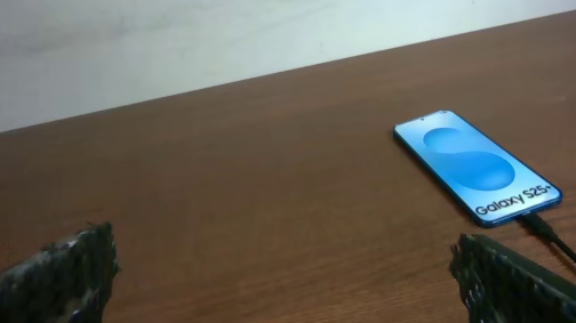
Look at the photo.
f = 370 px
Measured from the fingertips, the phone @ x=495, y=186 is 288 mm away.
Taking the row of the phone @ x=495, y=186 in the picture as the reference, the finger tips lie below it.
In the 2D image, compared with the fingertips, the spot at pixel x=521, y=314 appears lower.
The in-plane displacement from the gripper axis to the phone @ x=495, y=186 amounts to 177 mm right and 121 mm down.
